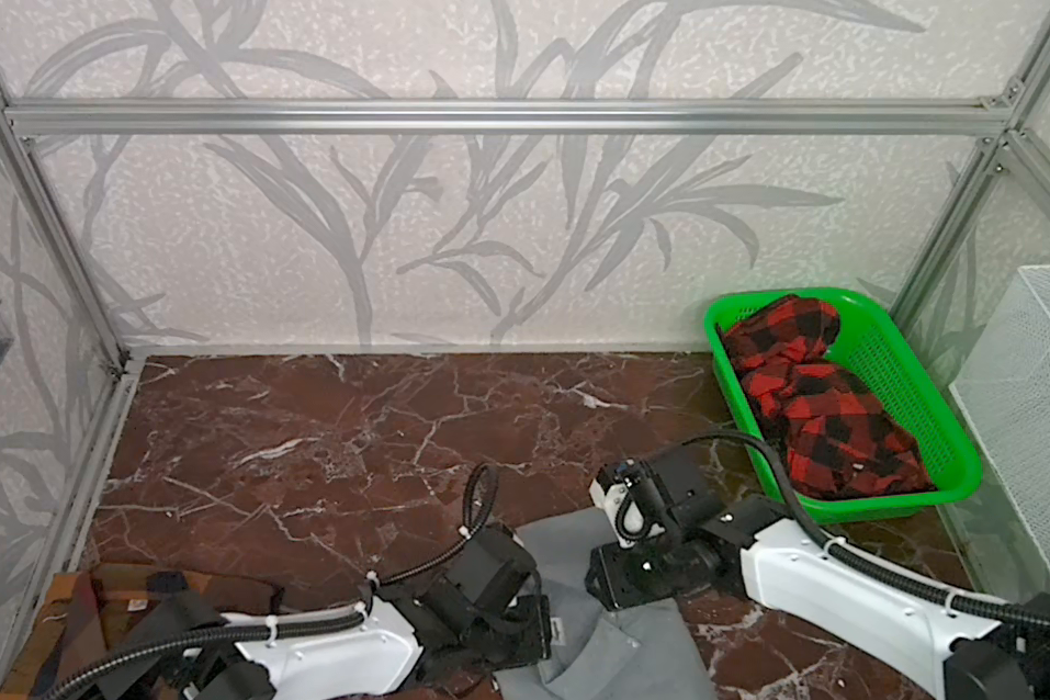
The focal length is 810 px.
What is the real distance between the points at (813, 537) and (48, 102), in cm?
96.6
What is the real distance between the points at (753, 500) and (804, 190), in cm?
59.6
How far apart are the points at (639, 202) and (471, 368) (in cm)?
34.1
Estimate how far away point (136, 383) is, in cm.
122.8
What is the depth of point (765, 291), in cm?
120.5
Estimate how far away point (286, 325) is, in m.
1.258
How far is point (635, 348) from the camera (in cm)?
127.8
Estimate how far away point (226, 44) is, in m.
0.925
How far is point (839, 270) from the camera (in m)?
1.195
